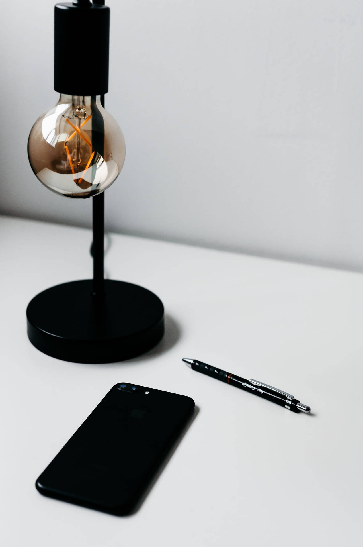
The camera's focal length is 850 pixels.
[request] At what distance from the camera does the bulb glass globe appear? Give it in centimetres. Tell me briefly.
[reply] Looks like 74.6 centimeters.
[request] Which is the far one, the spot at pixel 32,253 or the pen grip? Answer in a sentence.
[reply] My answer is the spot at pixel 32,253.
[request] What's the depth to the pen clip? Give it in centimetres. Tell me briefly.
[reply] Depth: 79.5 centimeters.
[request] Distance of the spot at pixel 359,446 from the lens? Give it in centimetres. Answer in a sentence.
[reply] It's 74.4 centimeters away.
[request] How far away from the viewer does the spot at pixel 70,135 sit? Give it in centimetres. Tell me briefly.
[reply] Estimated at 74.5 centimeters.
[request] What's the camera's distance to the black ballpoint pen? Give it in centimetres. Tell me briefly.
[reply] Approximately 80.3 centimeters.
